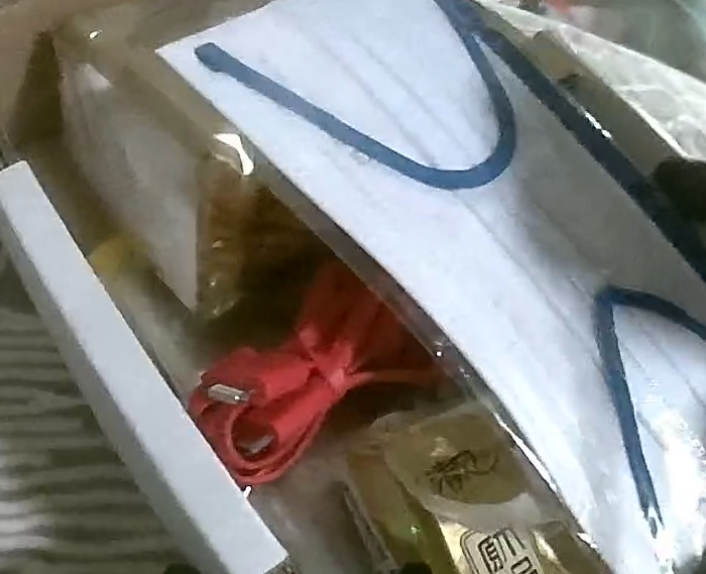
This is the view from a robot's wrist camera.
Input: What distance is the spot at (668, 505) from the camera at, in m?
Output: roughly 0.124 m
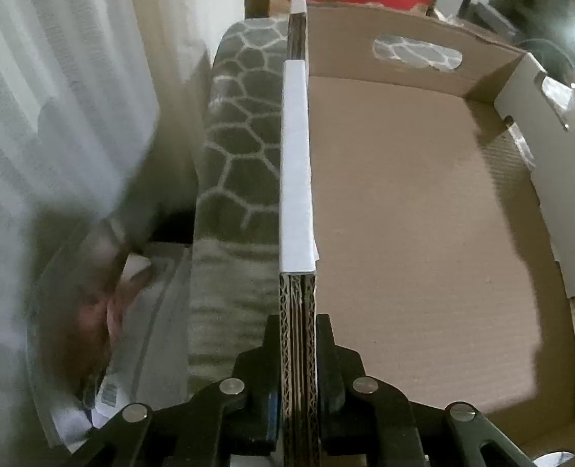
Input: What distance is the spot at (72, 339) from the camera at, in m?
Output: roughly 0.321 m
